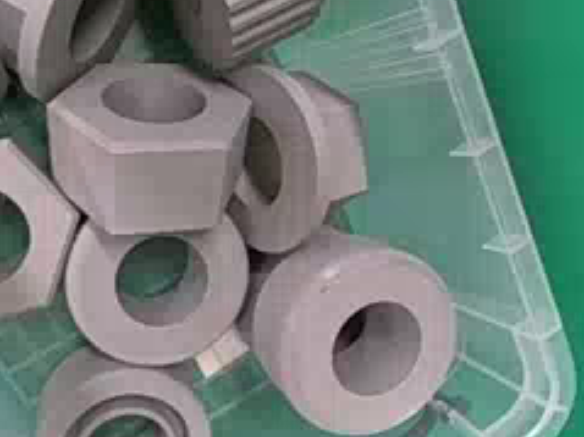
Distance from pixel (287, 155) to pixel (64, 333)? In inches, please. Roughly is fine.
7 in

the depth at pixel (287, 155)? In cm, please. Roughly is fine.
26 cm

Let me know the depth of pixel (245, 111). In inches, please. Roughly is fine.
10 in

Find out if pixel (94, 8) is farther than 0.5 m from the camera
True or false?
False

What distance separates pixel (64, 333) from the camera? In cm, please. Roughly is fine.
30 cm

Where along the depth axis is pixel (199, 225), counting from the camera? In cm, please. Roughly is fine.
25 cm

